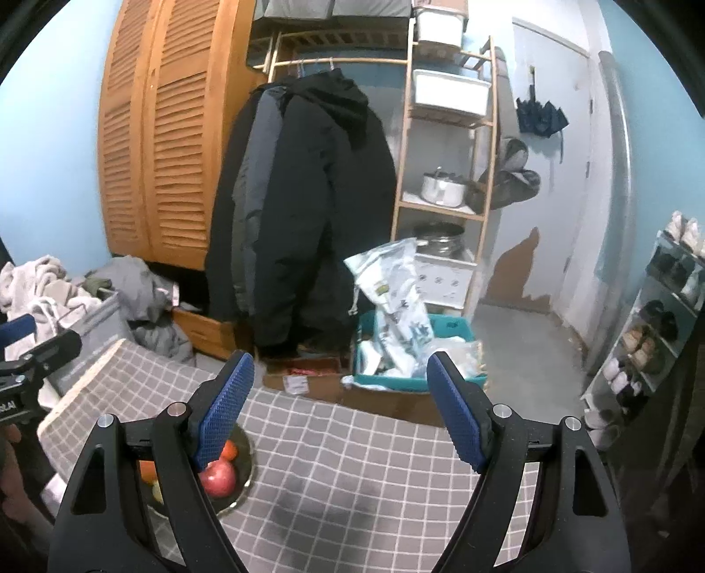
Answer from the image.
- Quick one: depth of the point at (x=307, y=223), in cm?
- around 64.9 centimeters
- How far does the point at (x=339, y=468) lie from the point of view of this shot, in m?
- around 0.387 meters
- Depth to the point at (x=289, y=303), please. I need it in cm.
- around 73.5 centimeters
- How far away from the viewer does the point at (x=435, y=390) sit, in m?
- around 0.099 meters
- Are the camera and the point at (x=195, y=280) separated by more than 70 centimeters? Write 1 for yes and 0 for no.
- 1
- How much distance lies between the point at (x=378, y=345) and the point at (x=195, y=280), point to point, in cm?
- around 85.9 centimeters
